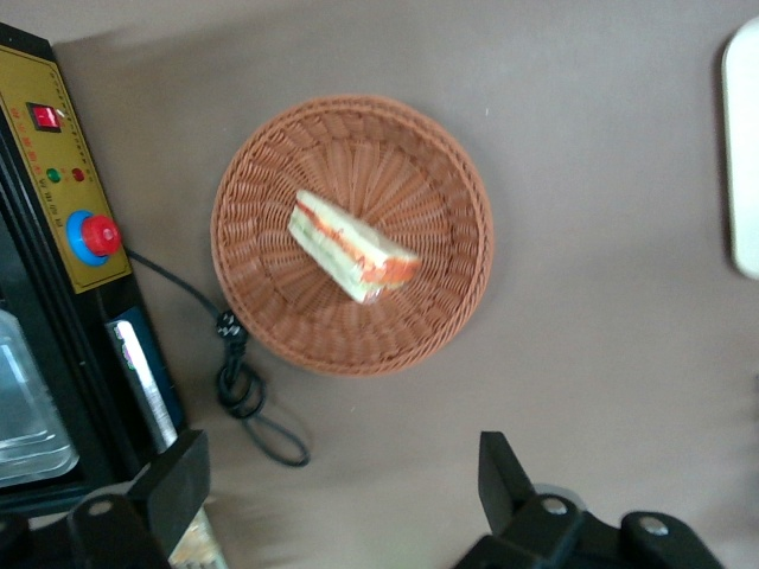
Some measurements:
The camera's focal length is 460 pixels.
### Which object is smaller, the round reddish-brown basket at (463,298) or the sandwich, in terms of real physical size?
The sandwich.

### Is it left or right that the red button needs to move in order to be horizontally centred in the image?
Right.

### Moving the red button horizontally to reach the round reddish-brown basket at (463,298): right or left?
Right.

